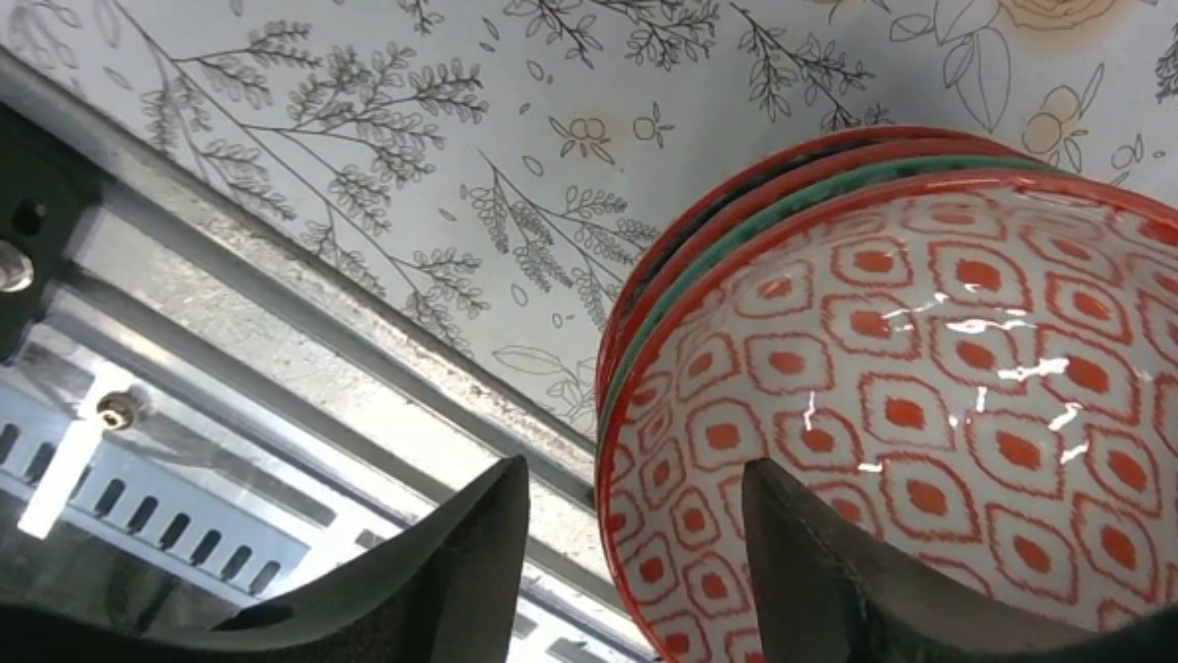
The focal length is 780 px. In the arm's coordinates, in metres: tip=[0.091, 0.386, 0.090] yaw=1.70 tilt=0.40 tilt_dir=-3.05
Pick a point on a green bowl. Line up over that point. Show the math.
Green bowl: at (892, 170)
Where the gripper would land: (635, 468)
Error right in the image ≈ 0.041 m
Error up in the image ≈ 0.058 m
Image right, in the arm's axes = (cos(yaw), sin(yaw)) = (cos(1.70), sin(1.70)) = (-0.129, 0.992)
Image up, in the arm's axes = (-sin(yaw), cos(yaw)) = (-0.992, -0.129)
Move = error right × image right + error up × image up = 0.041 × (-0.129, 0.992) + 0.058 × (-0.992, -0.129) = (-0.063, 0.033) m
Target = tip + move = (0.091, 0.386) + (-0.063, 0.033) = (0.028, 0.419) m
Length of the move = √((-0.063)² + 0.033²) = 0.071 m
Lined up to begin with (within 0.02 m)? 0.071 ≥ 0.02, so no
